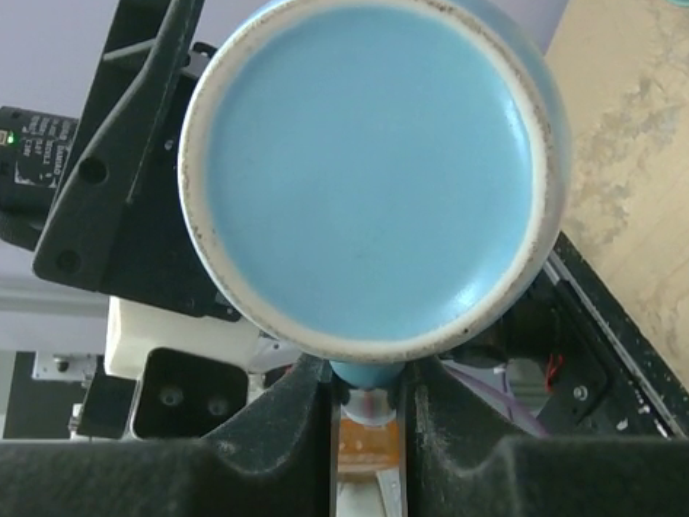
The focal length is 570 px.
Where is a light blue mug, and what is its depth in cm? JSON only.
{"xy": [375, 146], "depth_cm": 8.6}
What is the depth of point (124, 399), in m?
0.22
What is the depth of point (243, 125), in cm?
8.7
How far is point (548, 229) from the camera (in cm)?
8.6
